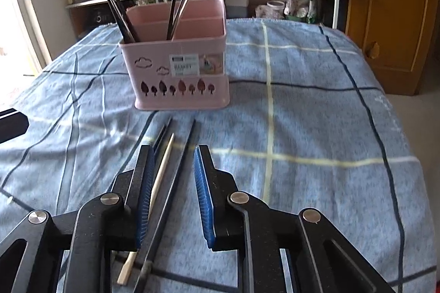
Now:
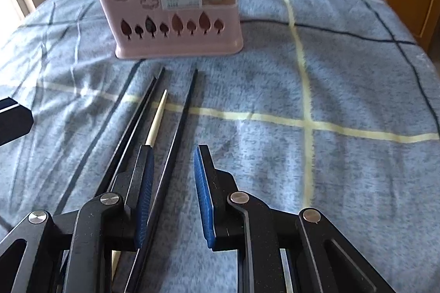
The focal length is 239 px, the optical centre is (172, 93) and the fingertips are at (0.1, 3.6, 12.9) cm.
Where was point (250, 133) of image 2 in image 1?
[229, 162]
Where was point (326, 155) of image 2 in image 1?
[281, 176]
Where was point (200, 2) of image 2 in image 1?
[198, 72]
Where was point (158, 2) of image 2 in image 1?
[169, 71]
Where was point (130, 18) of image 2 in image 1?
[148, 81]
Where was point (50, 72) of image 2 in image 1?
[83, 116]
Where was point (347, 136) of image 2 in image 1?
[298, 163]
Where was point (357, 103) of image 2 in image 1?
[309, 140]
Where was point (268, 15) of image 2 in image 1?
[251, 76]
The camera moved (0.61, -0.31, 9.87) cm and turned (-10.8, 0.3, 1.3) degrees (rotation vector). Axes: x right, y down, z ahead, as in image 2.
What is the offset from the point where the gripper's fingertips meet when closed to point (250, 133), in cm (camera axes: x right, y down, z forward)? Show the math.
Same point in image 1: (229, 162)
Lens distortion: small
Without the rotation = (229, 162) rotated by (10.8, -0.3, -1.3) degrees = (227, 114)
Parallax in x = 227 − 250 = -23 px
Pixels from centre = 227 − 172 = 55 px
Depth = (focal length × move right − pixels from centre × move ahead) ÷ parallax = (239 × 0.61 − 55 × 9.87) ÷ (-23) = (145.79 − 542.85) ÷ (-23) = -397.06 ÷ (-23) = 17.3 cm
Right of the camera ≈ 5.9 cm
Down from the camera ≈ 3.1 cm
From the fingertips = (right, down, depth) − fingertips = (5.9, 3.1, 17.3) − (0.1, 3.6, 12.9) = (5.8, -0.5, 4.4) cm
Between the fingers? no
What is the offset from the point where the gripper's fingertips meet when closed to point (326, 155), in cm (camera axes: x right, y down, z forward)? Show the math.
Same point in image 1: (281, 176)
Lens distortion: too large to triangulate
Depth by eye ≈ 14.4 cm
Right of the camera ≈ 11.4 cm
Down from the camera ≈ 4.6 cm
From the fingertips = (right, down, depth) − fingertips = (11.4, 4.6, 14.4) − (0.1, 3.6, 12.9) = (11.3, 1.0, 1.5) cm
Between the fingers? no
